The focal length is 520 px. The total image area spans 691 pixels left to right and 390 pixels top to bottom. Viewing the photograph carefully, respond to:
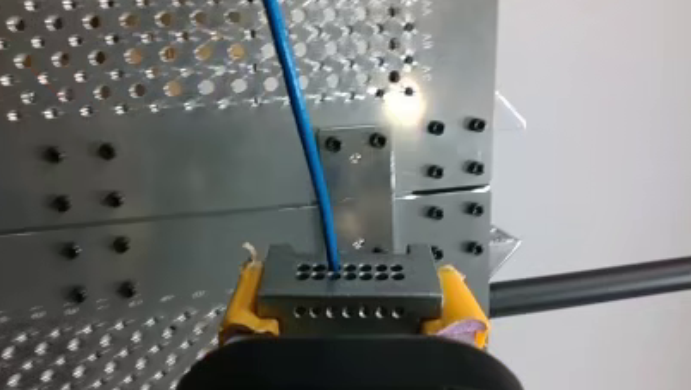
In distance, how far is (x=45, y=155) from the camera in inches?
12.26

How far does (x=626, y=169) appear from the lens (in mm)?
438

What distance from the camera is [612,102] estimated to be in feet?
1.369

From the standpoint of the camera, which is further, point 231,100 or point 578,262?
point 578,262

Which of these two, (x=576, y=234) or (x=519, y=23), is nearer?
(x=519, y=23)

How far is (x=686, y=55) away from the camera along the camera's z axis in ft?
1.383

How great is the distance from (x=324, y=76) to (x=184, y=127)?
9.3 cm

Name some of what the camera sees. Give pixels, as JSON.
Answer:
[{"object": "blue cable", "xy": [303, 115]}, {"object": "connector", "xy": [348, 287]}]

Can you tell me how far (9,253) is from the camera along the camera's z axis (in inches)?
12.56

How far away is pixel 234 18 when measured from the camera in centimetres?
31.6

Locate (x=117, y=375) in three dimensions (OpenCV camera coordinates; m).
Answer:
(-0.155, 0.123, 0.350)

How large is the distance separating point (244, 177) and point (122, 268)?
98 mm

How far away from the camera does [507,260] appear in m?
0.438

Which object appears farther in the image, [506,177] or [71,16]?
[506,177]

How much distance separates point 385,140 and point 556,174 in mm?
168

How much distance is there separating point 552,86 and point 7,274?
402 millimetres

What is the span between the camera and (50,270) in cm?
32.6

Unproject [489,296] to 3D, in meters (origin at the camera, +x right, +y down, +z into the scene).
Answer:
(0.120, 0.085, 0.434)
